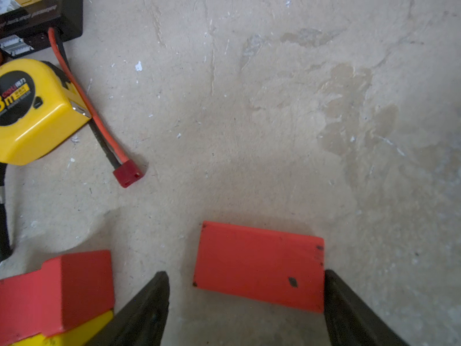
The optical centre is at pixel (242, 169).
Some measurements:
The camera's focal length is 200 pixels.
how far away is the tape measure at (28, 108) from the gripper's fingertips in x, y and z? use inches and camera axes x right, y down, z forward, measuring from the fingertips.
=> (-5.1, -3.4, 0.9)
